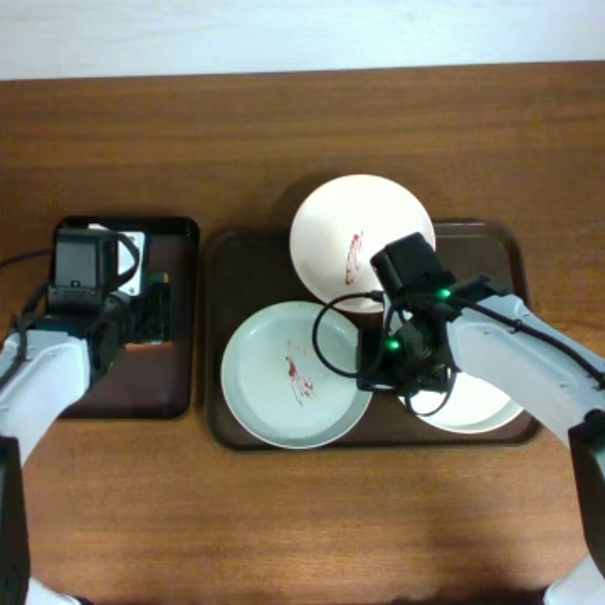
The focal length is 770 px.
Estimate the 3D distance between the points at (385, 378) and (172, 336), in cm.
24.0
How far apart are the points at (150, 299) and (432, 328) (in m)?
0.32
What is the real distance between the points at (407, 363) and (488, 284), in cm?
14.5
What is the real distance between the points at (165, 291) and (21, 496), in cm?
39.9
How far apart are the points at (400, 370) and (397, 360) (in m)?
0.01
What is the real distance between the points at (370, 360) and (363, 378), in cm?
2.3
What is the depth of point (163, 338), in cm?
83.6
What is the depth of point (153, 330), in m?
0.84
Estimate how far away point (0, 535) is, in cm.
45.1
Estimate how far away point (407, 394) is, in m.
0.84
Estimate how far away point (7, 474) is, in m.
0.46
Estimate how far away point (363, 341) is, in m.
0.82
